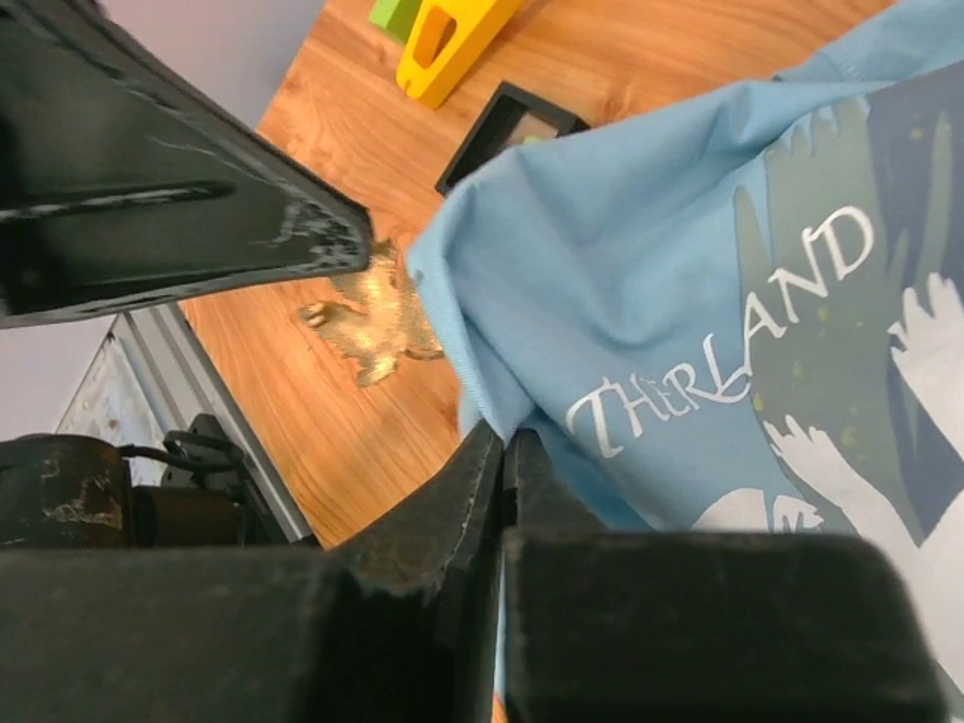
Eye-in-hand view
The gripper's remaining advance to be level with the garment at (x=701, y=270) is 0.055 metres.
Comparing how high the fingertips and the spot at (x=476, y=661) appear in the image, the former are higher.
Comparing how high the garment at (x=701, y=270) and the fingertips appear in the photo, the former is higher.
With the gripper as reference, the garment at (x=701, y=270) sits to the right.
